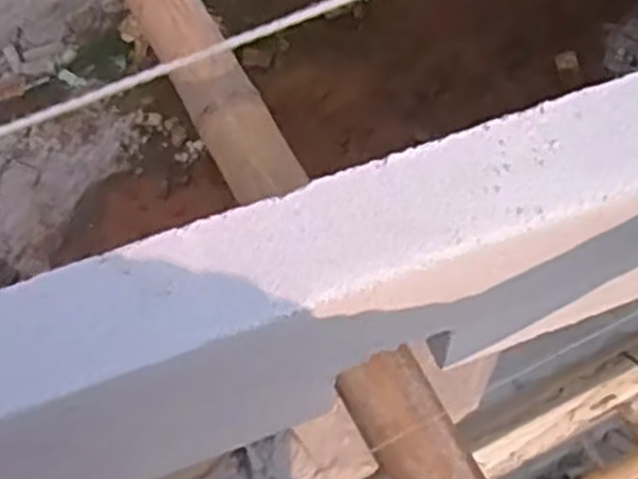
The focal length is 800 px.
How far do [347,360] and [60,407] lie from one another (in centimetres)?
17.8

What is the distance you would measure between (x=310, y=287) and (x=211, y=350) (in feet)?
0.198

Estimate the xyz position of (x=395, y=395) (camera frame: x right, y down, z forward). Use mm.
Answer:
(59, 120, 613)

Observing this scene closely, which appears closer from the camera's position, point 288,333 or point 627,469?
point 288,333

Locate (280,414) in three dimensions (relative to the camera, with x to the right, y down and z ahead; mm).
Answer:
(-26, 122, 559)

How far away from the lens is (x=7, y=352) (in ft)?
1.345

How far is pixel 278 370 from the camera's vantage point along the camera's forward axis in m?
0.472

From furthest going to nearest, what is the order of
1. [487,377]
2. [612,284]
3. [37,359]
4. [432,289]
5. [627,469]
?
[627,469]
[487,377]
[612,284]
[432,289]
[37,359]

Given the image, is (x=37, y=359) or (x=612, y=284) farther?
(x=612, y=284)

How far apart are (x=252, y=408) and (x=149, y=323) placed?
145mm

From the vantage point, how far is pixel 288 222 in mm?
438

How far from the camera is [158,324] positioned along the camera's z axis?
41.2 cm

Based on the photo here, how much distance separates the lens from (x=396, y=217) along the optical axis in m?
0.434

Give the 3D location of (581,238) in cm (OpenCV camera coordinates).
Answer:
(15.1, 0.0, 45.6)

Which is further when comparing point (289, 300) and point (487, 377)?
point (487, 377)

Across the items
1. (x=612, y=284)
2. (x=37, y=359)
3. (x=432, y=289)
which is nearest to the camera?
(x=37, y=359)

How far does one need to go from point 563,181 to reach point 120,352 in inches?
10.02

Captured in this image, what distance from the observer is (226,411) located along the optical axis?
517 millimetres

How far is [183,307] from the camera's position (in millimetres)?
417

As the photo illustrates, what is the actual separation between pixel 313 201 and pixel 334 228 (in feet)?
0.070

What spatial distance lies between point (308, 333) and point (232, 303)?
4.9 cm

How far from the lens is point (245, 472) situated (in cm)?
64.5

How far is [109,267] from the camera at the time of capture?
17.00 inches
